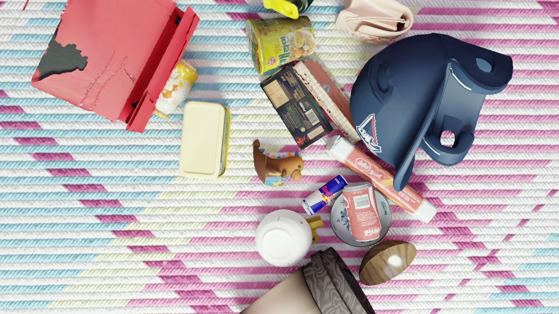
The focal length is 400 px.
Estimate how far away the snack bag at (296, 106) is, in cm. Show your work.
Edges: (275, 72), (318, 139)
Physical span ≈ 15.1 cm
Span in the image = √((318 − 275)² + (139 − 72)²) = 80 px
Distance from the camera = focal length × physical span ÷ span in the image = 400 × 15.1 ÷ 80 = 75.5 cm
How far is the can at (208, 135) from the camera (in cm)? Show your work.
Edges: (208, 102), (201, 178)
Physical span ≈ 13.6 cm
Span in the image = √((208 − 201)² + (178 − 102)²) = 76 px
Distance from the camera = focal length × physical span ÷ span in the image = 400 × 13.6 ÷ 76 = 71.6 cm
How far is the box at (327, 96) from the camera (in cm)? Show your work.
Edges: (300, 61), (360, 139)
Physical span ≈ 18.4 cm
Span in the image = √((360 − 300)² + (139 − 61)²) = 98 px
Distance from the camera = focal length × physical span ÷ span in the image = 400 × 18.4 ÷ 98 = 75.1 cm
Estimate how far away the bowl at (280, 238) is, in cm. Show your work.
Edges: (283, 209), (283, 267)
Physical span ≈ 10.6 cm
Span in the image = 267 − 209 = 58 px
Distance from the camera = focal length × physical span ÷ span in the image = 400 × 10.6 ÷ 58 = 73.1 cm
